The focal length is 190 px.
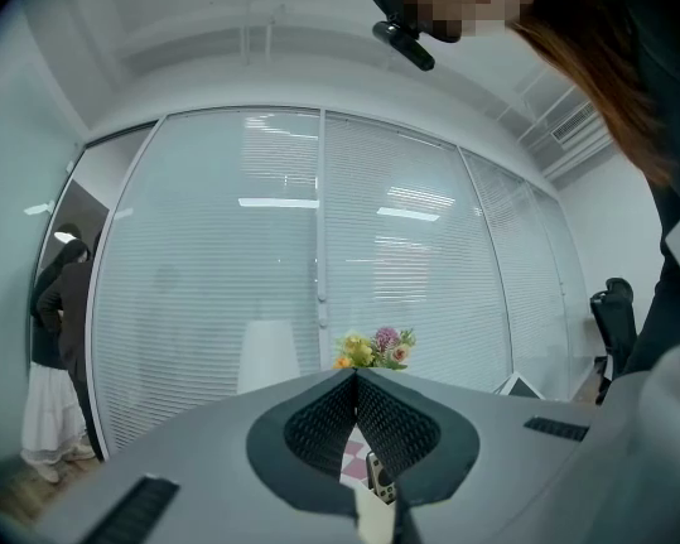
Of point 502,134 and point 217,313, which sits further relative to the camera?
point 502,134

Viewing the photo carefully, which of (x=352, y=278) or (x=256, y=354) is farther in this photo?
(x=352, y=278)

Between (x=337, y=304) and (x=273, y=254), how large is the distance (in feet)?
1.08

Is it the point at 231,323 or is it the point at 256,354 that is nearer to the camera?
the point at 256,354

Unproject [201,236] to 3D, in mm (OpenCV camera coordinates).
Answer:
(-588, -151, 709)

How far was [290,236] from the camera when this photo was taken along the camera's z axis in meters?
0.78

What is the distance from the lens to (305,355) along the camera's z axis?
667 mm

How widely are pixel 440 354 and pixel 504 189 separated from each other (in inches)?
62.00

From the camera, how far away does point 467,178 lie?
1.17 meters

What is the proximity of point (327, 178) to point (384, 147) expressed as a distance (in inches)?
19.51

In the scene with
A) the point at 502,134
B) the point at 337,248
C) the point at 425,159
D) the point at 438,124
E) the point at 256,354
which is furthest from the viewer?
the point at 502,134

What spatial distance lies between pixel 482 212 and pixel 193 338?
174.2 centimetres

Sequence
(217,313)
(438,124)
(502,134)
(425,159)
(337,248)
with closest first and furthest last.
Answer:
1. (217,313)
2. (337,248)
3. (425,159)
4. (438,124)
5. (502,134)

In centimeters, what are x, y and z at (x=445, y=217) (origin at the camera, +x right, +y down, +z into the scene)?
(61.2, -32.0, 99.1)

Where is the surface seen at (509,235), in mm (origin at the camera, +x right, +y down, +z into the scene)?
(1247, -283, 1103)

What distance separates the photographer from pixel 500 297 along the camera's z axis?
3.019ft

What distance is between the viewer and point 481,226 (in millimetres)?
1045

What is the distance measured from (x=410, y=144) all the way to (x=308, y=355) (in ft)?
4.66

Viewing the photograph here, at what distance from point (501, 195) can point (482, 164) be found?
327 mm

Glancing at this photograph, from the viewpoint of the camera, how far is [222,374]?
59.0cm

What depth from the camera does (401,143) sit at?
3.661 ft

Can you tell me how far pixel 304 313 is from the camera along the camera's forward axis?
0.71 meters

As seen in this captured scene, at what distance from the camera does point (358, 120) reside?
3.623ft
